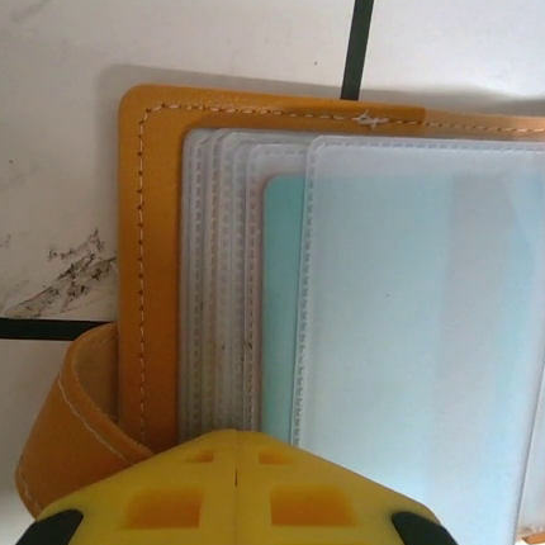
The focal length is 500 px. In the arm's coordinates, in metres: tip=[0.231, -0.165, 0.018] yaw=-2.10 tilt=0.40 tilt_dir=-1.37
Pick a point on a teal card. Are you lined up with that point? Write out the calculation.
Teal card: pixel (280, 308)
Going straight down, the gripper lands at: (221, 429)
Offset right in the picture ≈ 0.007 m
Offset up in the picture ≈ 0.028 m
Picture right, in the arm's axes = (cos(yaw), sin(yaw)) = (cos(-2.10), sin(-2.10)) = (-0.505, -0.863)
Picture up, in the arm's axes = (-sin(yaw), cos(yaw)) = (0.863, -0.505)
Move = offset right × picture right + offset up × picture up = 0.007 × (-0.505, -0.863) + 0.028 × (0.863, -0.505) = (0.021, -0.020) m
Goal = tip + move = (0.231, -0.165) + (0.021, -0.020) = (0.252, -0.185) m
Distance to move = √(0.021² + (-0.020)²) = 0.029 m
Lined up (within 0.02 m)? 0.029 ≥ 0.02, so no
